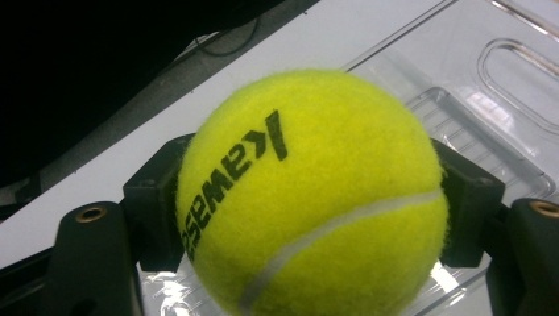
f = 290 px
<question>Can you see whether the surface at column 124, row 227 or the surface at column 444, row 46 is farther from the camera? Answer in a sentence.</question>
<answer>The surface at column 444, row 46 lies farther out.</answer>
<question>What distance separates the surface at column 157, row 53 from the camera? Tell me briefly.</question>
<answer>Roughly 1143mm from the viewpoint.</answer>
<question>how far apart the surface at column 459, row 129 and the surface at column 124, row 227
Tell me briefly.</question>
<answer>Looks like 194mm.</answer>
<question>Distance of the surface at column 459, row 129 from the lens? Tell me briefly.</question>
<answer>Roughly 182mm from the viewpoint.</answer>
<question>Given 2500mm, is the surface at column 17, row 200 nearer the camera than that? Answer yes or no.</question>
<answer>Yes</answer>
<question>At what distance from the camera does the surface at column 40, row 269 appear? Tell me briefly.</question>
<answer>Looks like 66mm.</answer>
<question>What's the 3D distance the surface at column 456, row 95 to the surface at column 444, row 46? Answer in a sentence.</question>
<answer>That's roughly 38mm.</answer>
